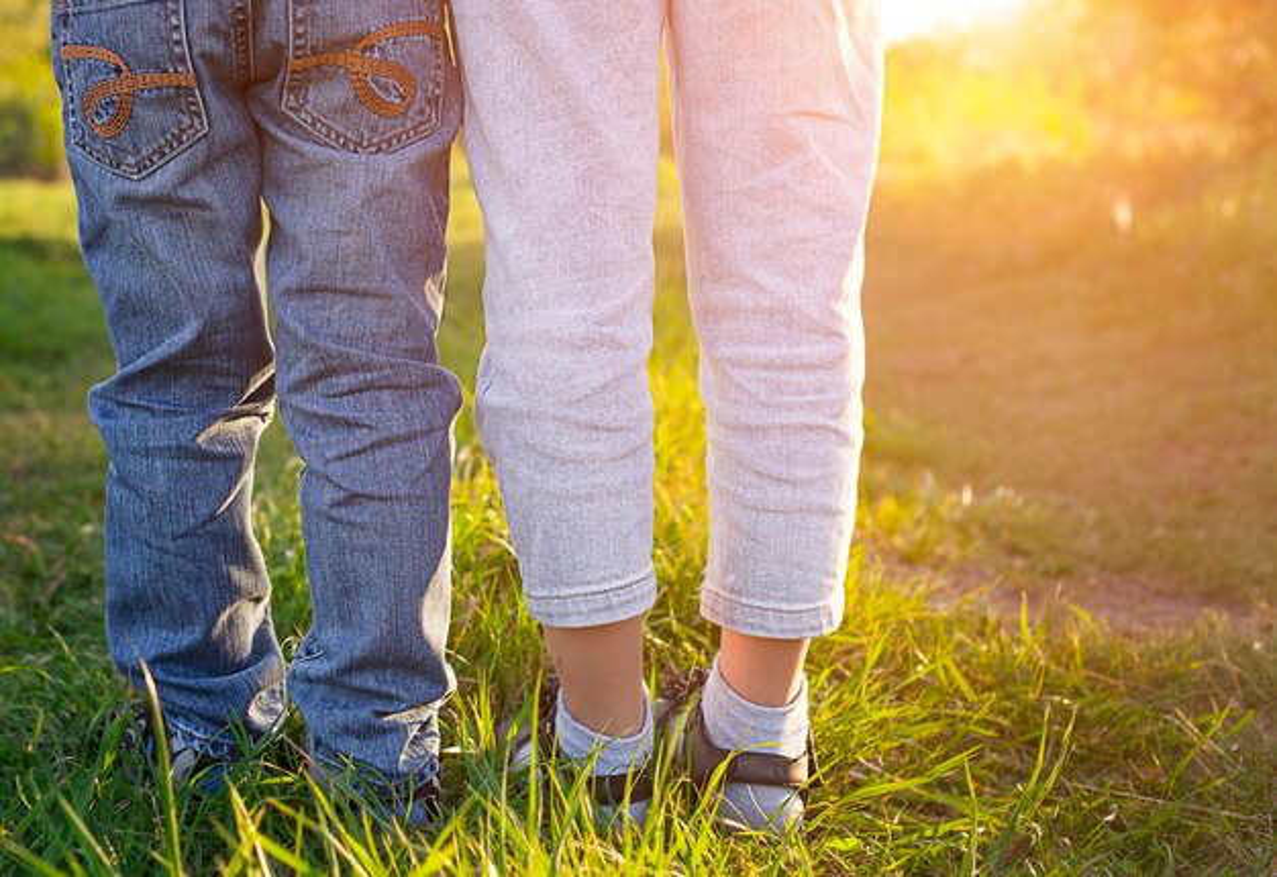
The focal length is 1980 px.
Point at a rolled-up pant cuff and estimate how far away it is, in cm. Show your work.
Pixel: (772, 616)
Opposite edges: (700, 610), (841, 621)
Size in pixels = √((841 - 700)² + (621 - 610)²) = 141 px
Actual size ≈ 9.7 cm
Depth = focal length · actual size / size in pixels = 1980 · 9.7 / 141 = 136.2 cm
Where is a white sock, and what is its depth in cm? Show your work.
Pixel: (755, 739)
Opposite edges: (717, 657), (774, 829)
Size in pixels = √((774 - 717)² + (829 - 657)²) = 181 px
Actual size ≈ 12.8 cm
Depth = focal length · actual size / size in pixels = 1980 · 12.8 / 181 = 140.0 cm
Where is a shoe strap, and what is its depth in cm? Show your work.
Pixel: (747, 761)
Opposite edges: (684, 743), (821, 784)
Size in pixels = √((821 - 684)² + (784 - 743)²) = 143 px
Actual size ≈ 10.1 cm
Depth = focal length · actual size / size in pixels = 1980 · 10.1 / 143 = 139.8 cm
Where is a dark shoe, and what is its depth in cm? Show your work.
Pixel: (714, 757)
Opposite edges: (657, 704), (804, 806)
Size in pixels = √((804 - 657)² + (806 - 704)²) = 179 px
Actual size ≈ 12.9 cm
Depth = focal length · actual size / size in pixels = 1980 · 12.9 / 179 = 142.7 cm
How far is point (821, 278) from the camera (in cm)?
132.1
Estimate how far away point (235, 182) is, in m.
1.284
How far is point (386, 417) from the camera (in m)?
1.281
